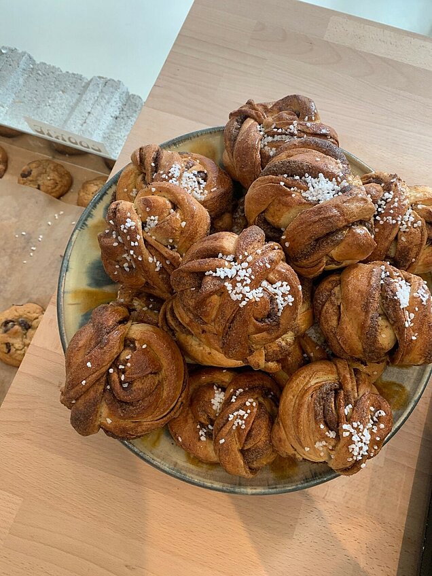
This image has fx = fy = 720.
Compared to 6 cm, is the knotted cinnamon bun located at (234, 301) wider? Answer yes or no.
yes
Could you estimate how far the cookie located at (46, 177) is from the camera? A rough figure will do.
90 cm
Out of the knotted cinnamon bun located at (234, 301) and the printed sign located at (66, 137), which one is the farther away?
the printed sign
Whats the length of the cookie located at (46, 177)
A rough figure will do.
6 cm
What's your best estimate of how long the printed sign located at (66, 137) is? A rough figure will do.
11 cm
